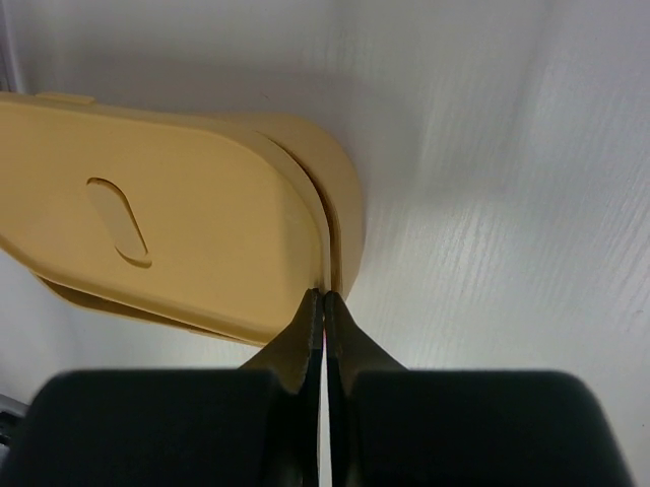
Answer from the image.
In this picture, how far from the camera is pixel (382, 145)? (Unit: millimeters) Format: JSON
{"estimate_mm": 168}
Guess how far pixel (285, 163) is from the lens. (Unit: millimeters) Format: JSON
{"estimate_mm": 127}
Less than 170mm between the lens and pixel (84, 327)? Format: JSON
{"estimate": false}
